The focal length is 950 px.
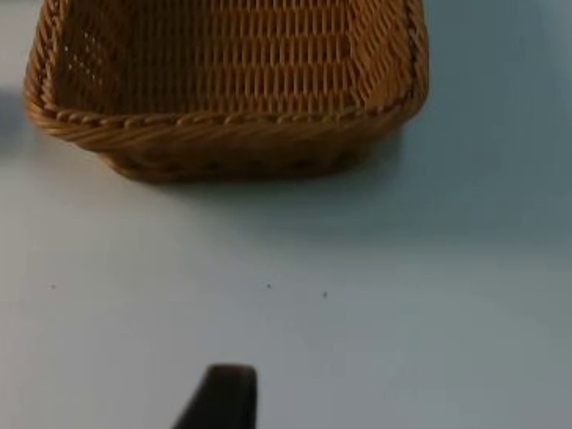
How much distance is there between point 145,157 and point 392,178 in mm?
130

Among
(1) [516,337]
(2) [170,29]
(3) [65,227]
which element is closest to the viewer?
(1) [516,337]

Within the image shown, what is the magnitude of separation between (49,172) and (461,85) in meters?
0.235

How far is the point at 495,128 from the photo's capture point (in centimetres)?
52.5

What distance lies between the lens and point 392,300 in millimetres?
458

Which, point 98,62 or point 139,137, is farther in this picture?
point 98,62

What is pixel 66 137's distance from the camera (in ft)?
1.487

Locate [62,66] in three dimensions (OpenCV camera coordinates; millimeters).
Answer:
(-113, -75, 483)

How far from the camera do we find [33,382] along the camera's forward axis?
43.9 cm

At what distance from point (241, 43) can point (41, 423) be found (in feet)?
0.818

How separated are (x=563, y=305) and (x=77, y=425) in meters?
0.228

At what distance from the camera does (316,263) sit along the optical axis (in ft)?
1.554

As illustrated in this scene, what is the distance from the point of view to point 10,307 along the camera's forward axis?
465 millimetres

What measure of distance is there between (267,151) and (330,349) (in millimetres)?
104

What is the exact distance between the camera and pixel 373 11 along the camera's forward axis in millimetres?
538

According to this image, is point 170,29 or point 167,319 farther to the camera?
point 170,29

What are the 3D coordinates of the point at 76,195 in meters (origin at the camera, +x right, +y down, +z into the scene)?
(-0.111, -0.010, 0.507)

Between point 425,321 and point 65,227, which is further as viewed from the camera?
point 65,227

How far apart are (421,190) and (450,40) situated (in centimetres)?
12.0

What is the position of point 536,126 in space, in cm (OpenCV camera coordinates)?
(13.8, -4.8, 52.4)

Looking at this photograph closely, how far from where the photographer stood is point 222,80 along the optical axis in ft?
1.784

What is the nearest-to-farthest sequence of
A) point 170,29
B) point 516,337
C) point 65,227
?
point 516,337
point 65,227
point 170,29

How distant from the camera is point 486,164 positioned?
1.670 ft
